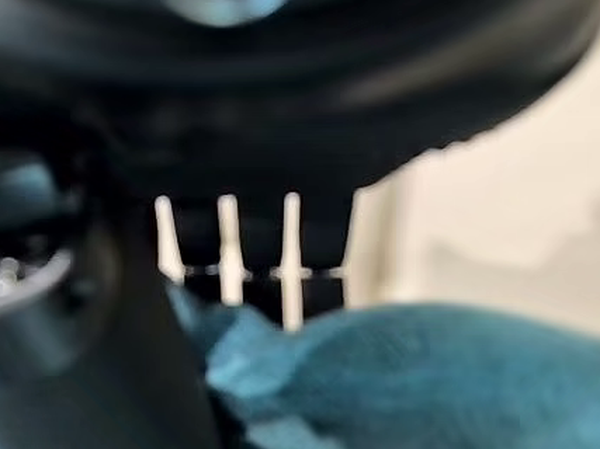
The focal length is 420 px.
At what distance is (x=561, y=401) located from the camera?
0.299 ft

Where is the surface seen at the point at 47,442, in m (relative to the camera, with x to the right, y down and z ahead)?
(-0.040, 0.035, 0.060)

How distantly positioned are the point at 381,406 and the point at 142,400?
0.174ft

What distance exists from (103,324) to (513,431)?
8.4cm

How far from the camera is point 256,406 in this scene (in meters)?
0.094

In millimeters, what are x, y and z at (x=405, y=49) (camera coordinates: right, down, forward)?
(12, -21, 56)

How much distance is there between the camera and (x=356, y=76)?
56 mm

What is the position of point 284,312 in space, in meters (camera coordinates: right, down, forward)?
(-0.005, 0.027, 0.129)

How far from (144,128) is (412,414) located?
0.079 meters

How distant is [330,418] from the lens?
0.093m

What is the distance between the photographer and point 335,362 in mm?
95

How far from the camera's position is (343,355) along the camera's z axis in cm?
9.5

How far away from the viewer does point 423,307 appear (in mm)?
100

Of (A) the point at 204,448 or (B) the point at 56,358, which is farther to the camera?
(A) the point at 204,448

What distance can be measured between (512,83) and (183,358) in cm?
6.9

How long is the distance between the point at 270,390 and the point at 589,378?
0.068 metres

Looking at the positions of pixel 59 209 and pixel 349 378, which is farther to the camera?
pixel 349 378

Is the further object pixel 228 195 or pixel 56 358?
pixel 228 195

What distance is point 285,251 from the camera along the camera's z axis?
130 millimetres

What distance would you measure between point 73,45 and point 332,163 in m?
0.040

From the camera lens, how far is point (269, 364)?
9.7 centimetres
